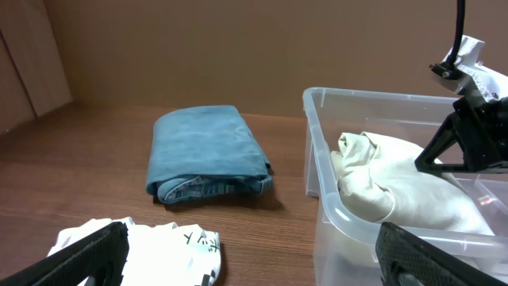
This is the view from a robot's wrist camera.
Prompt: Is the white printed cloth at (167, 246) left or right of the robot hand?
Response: left

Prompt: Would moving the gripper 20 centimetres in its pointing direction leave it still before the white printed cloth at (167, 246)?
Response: nope

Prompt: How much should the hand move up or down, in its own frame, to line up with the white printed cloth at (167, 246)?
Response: 12.9 centimetres down

